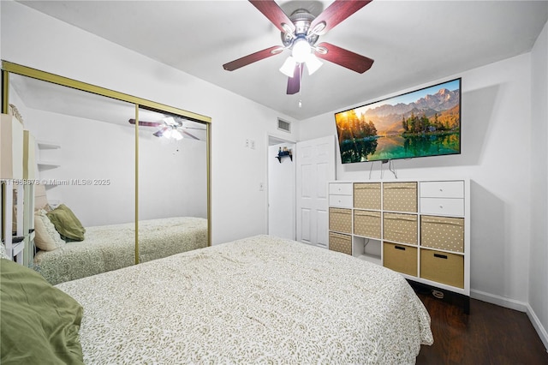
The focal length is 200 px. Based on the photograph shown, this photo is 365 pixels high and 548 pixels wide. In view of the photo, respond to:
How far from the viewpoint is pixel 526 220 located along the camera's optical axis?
2.06 metres

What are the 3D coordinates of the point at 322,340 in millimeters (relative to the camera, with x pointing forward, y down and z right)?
(770, 596, 182)

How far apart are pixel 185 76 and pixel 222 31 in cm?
90

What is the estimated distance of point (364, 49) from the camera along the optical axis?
198 centimetres

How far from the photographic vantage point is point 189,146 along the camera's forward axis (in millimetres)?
2529

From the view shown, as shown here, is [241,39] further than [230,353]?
Yes

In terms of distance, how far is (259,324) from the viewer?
0.85 m

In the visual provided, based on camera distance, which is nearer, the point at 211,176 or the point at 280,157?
the point at 211,176

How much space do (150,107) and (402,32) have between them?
2.51 meters

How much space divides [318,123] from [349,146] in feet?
3.39

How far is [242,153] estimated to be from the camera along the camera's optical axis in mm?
3033

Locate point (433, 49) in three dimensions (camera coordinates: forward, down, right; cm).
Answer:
(198, -129, 155)

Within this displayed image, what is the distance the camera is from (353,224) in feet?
9.37

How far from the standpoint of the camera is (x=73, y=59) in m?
1.73

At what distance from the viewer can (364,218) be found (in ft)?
8.98

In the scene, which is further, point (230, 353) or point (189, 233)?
point (189, 233)

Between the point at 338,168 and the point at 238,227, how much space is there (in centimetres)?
193

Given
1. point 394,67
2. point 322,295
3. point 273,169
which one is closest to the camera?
point 322,295

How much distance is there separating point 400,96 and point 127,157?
10.1ft

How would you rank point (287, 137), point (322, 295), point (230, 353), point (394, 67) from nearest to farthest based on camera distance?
point (230, 353) → point (322, 295) → point (394, 67) → point (287, 137)

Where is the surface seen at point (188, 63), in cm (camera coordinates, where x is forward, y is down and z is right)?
(226, -131, -94)

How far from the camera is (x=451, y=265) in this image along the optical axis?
6.86 ft

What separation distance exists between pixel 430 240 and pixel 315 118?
8.61ft
